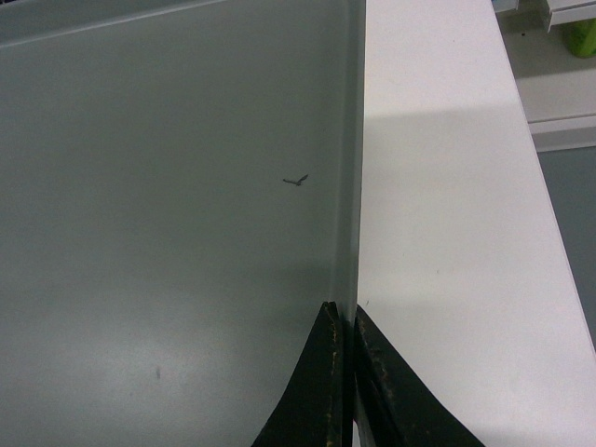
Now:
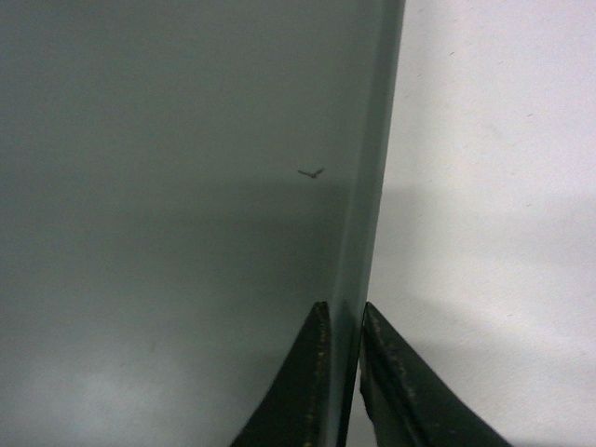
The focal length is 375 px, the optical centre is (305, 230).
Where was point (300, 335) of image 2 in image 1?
on the gripper
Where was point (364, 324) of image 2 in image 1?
on the gripper
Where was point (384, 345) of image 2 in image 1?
on the gripper
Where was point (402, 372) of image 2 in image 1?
on the gripper
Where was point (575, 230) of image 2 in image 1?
[387, 123]
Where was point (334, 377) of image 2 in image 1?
on the gripper
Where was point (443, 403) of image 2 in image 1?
on the gripper
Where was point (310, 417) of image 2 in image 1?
on the gripper
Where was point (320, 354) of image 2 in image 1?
on the gripper
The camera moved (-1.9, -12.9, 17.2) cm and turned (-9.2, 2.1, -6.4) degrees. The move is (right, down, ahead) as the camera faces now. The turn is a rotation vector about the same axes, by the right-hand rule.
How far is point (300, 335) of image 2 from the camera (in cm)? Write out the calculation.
In image 1: it moves with the camera, so can't triangulate
Estimated depth: about 8.3 cm
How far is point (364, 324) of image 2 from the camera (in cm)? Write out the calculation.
In image 1: it moves with the camera, so can't triangulate
Estimated depth: about 8.9 cm
